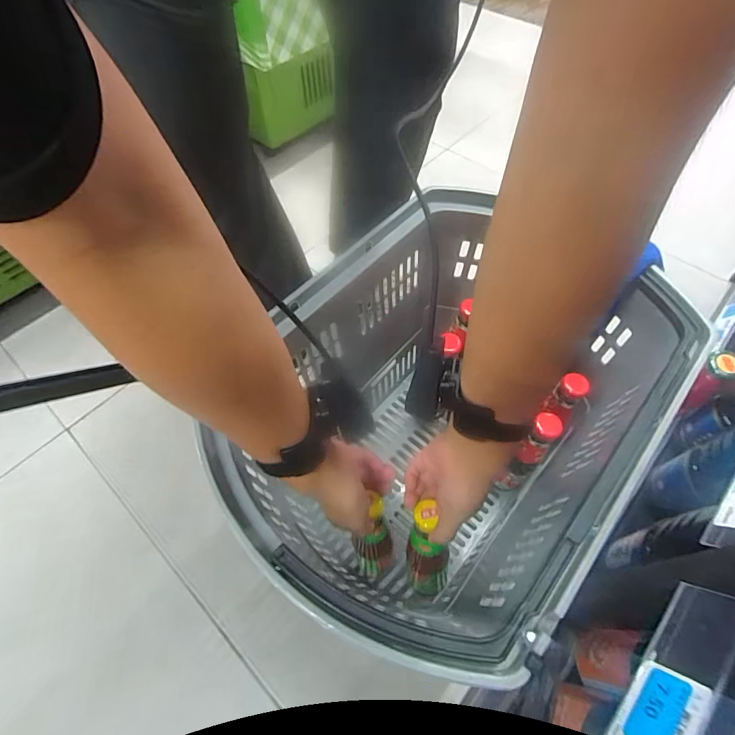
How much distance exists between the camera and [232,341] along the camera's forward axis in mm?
248

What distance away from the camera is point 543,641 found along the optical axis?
0.940ft

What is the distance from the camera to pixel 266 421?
0.945 feet

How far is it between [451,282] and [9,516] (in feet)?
2.813

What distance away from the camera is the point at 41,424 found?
0.816 metres

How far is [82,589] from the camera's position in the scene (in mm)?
682

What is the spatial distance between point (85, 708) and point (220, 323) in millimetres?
710

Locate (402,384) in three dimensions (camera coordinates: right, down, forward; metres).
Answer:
(0.063, 0.030, 0.770)

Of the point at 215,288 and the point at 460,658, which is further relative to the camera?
the point at 460,658

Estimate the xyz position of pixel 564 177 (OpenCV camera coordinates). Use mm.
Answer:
(99, -95, 212)

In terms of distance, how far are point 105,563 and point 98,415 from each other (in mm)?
288

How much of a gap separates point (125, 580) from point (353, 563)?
38.9 centimetres

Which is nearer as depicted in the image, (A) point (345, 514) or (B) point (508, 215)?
(B) point (508, 215)

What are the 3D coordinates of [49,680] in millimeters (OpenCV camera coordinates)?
(-473, 466, 628)

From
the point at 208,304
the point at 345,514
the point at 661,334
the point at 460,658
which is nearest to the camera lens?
the point at 208,304

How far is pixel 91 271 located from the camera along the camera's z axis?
19.2cm

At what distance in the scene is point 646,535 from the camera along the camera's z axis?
0.462 m

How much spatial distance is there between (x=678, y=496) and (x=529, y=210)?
486 millimetres

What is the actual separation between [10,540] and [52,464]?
0.442ft

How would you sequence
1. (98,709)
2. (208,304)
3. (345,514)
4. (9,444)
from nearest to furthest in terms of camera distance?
(208,304)
(345,514)
(98,709)
(9,444)

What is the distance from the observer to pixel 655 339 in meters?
0.450

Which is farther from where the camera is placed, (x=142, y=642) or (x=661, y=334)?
(x=142, y=642)

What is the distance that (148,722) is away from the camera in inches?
23.86
